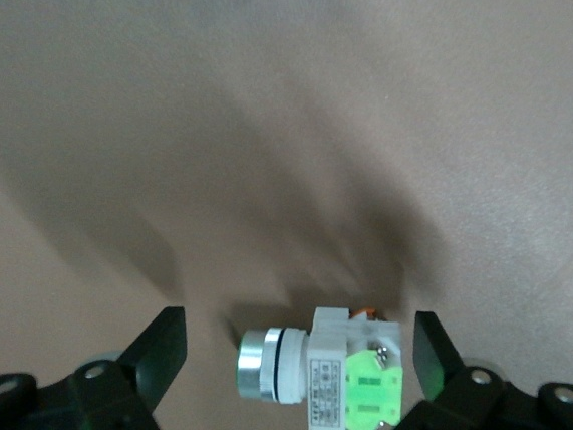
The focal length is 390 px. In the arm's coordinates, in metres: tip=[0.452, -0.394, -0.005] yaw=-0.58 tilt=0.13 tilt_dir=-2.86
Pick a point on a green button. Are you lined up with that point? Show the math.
Green button: at (325, 375)
Going straight down, the gripper lands at: (299, 340)
Offset right in the image ≈ 0.013 m
Offset up in the image ≈ 0.002 m
Image right, in the arm's axes = (cos(yaw), sin(yaw)) = (cos(-0.58), sin(-0.58)) = (0.836, -0.548)
Image up, in the arm's axes = (-sin(yaw), cos(yaw)) = (0.548, 0.836)
Move = offset right * image right + offset up * image up = 0.013 * (0.836, -0.548) + 0.002 * (0.548, 0.836) = (0.012, -0.005) m
New position = tip + move = (0.452, -0.394) + (0.012, -0.005) = (0.464, -0.399) m
Length of the move = sqrt(0.012^2 + (-0.005)^2) = 0.013 m
Lined up (within 0.02 m)? 0.013 < 0.02, so yes
